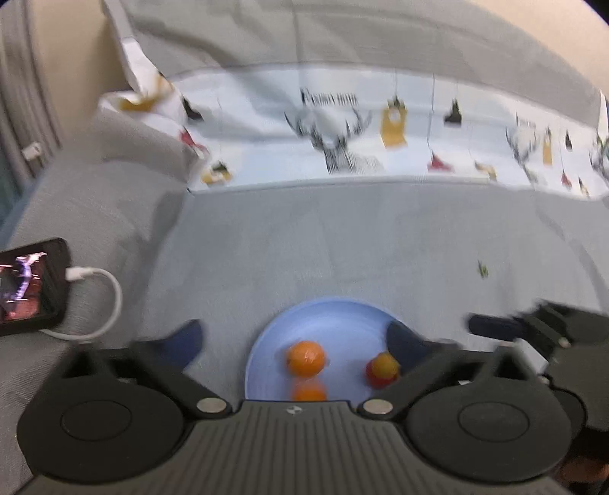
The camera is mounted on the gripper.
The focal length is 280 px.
### Estimate how far from the lens the light blue plate at pixel (327, 316) is.
32.0 cm.

### need distance pixel (461, 203) to the white printed sheet at pixel (343, 129)
29.7 cm.

### In this image, which is closer: pixel (430, 78) or pixel (156, 249)?
Pixel (156, 249).

### Depth-wise, which is further back, pixel (492, 332) or pixel (413, 51)?
Pixel (413, 51).

### what depth is pixel (284, 199) at
47.7 cm.

### What distance separates the white printed sheet at pixel (343, 129) from the camera?
56.7 cm.

### Measure the light blue plate at pixel (327, 316) to pixel (430, 78), straight line.
58.5 cm.

### how far away is pixel (461, 203) from the camera in this shot
50.1 cm.

